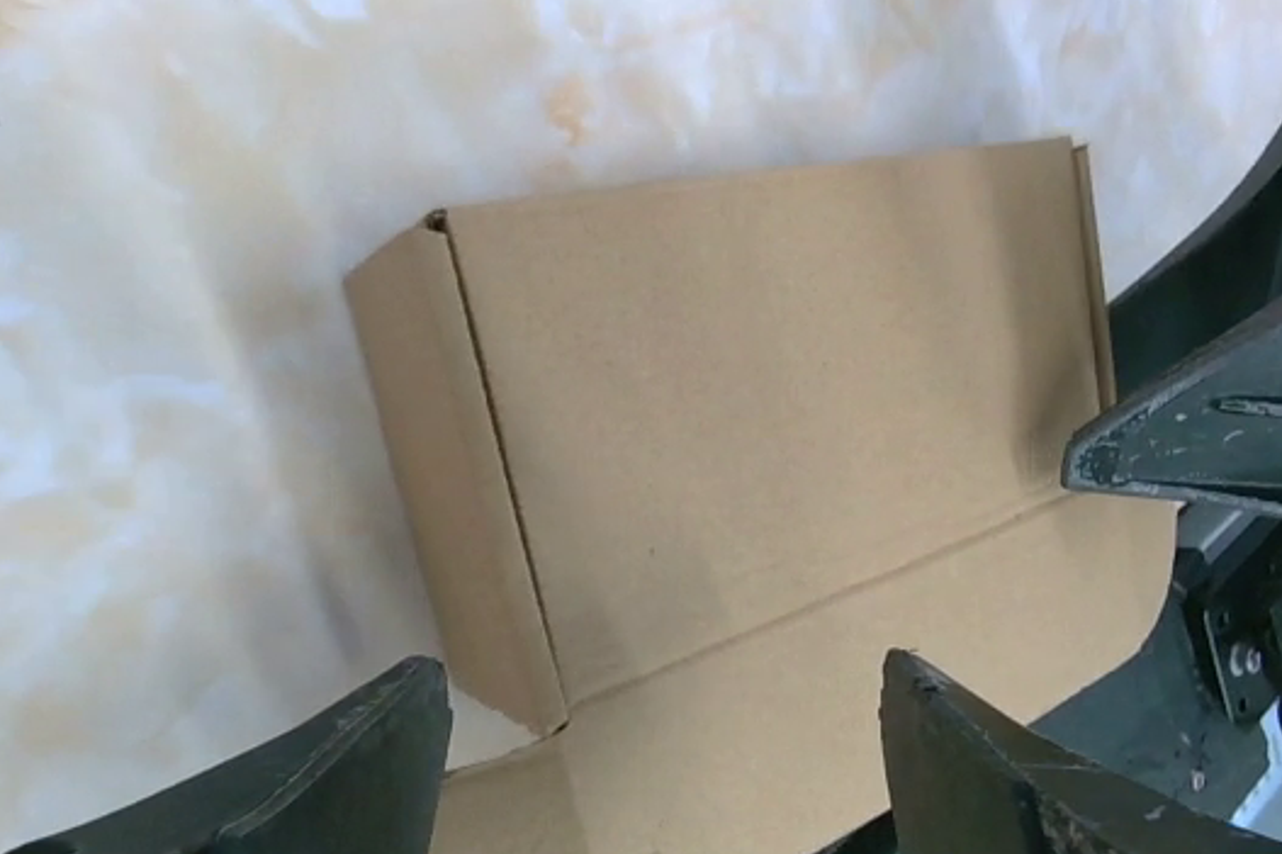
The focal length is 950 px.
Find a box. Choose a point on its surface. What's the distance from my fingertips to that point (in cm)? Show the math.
Where the fingertips would meet: at (660, 679), depth ≈ 14.9 cm
Box: at (726, 434), depth ≈ 18.5 cm
Forward = object depth − fingertip depth = 18.5 − 14.9 = 3.6 cm
Right of the fingertips ≈ 1.3 cm
Down from the fingertips ≈ -4.3 cm
Straight-line distance = √(forward² + right² + down²) = √(3.6² + 1.3² + (-4.3)²) = 5.8 cm
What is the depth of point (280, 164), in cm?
18.7
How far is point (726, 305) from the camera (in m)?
0.184
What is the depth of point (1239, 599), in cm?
38.0
